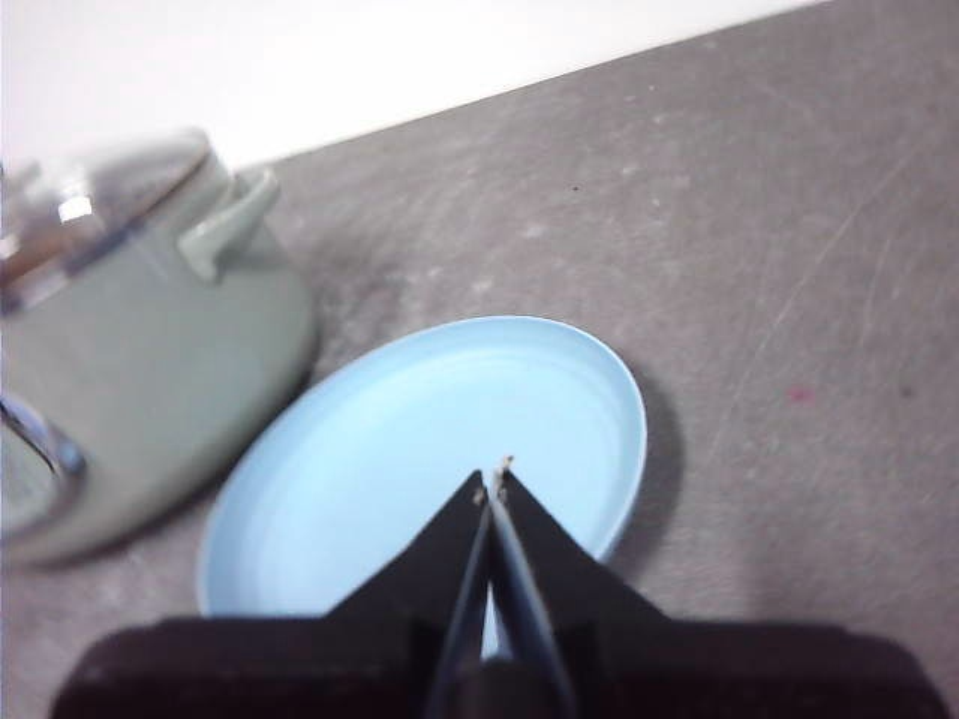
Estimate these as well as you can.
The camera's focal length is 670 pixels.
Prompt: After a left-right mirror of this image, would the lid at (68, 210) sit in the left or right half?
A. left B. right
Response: B.

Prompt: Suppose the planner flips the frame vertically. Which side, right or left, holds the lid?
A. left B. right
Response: A.

